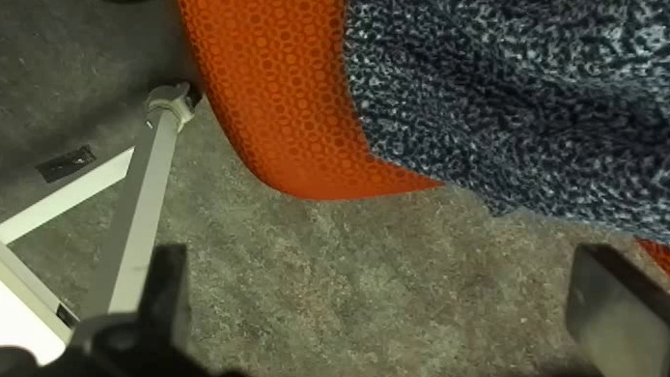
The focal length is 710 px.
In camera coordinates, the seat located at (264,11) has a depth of eighty-six centimetres.
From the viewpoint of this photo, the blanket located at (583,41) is fifty-six centimetres away.
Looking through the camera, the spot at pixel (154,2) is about one hundred forty-two centimetres away.
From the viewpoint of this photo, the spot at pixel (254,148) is ninety-seven centimetres away.
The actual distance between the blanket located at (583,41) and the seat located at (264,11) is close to forty-two centimetres.
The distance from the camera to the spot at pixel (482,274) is one hundred eighty-four centimetres.
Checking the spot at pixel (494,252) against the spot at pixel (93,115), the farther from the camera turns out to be the spot at pixel (494,252).
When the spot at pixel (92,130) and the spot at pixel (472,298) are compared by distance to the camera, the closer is the spot at pixel (92,130).
